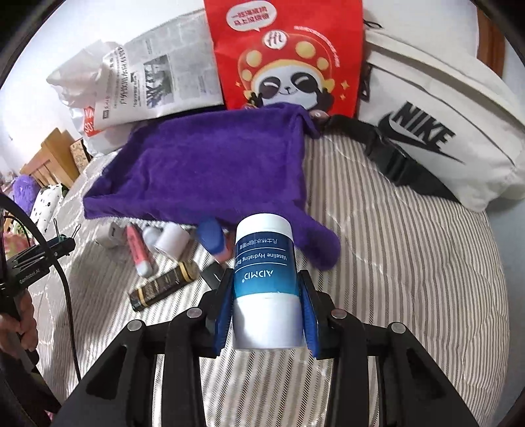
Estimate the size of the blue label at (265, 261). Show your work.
Real size ≈ 3.0 cm
Edge pixels: (264, 231), (266, 292)
Apparent size = sqrt((266 - 264)^2 + (292 - 231)^2) = 61 px
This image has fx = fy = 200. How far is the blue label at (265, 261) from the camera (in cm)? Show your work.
Distance = focal length * real size / apparent size = 200 * 3.0 / 61 = 9.8 cm
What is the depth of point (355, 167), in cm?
24.8
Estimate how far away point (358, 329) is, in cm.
6.3
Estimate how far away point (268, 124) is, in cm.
29.4
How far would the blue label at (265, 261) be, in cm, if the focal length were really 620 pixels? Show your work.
Distance = focal length * real size / apparent size = 620 * 3.0 / 61 = 30.5 cm
